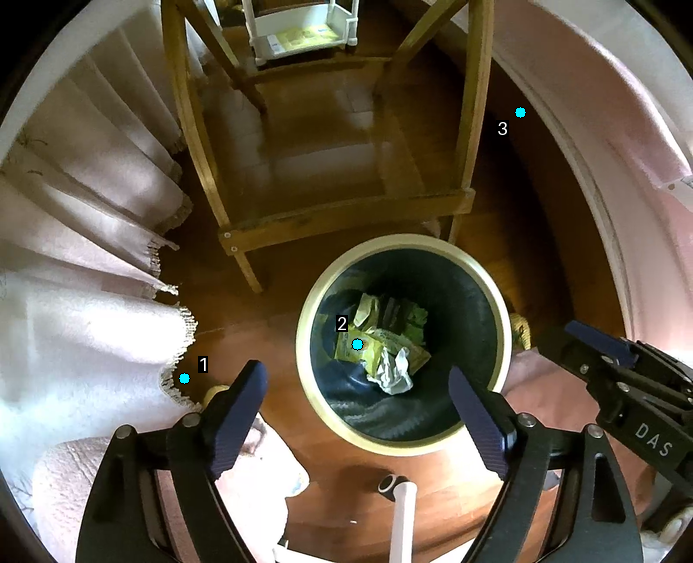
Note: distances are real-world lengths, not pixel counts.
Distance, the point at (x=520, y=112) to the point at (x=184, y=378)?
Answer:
Approximately 86.9 centimetres.
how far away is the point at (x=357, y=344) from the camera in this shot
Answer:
The depth is 43.5 centimetres.
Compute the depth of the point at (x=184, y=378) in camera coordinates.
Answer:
The point at (x=184, y=378) sits about 44.7 centimetres away.
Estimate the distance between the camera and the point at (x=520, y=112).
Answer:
Looks like 36.0 centimetres.
